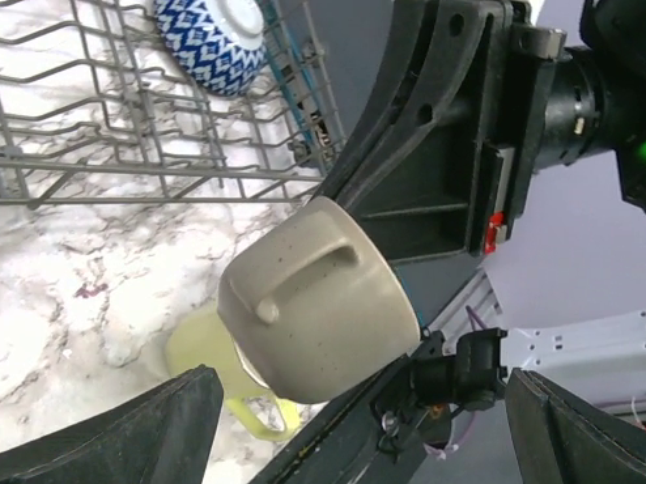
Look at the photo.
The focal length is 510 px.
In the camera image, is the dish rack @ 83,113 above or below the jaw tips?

above

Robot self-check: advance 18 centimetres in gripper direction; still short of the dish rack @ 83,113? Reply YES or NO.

YES

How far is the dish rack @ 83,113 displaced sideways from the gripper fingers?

left 23.7 centimetres

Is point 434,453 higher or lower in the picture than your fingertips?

lower

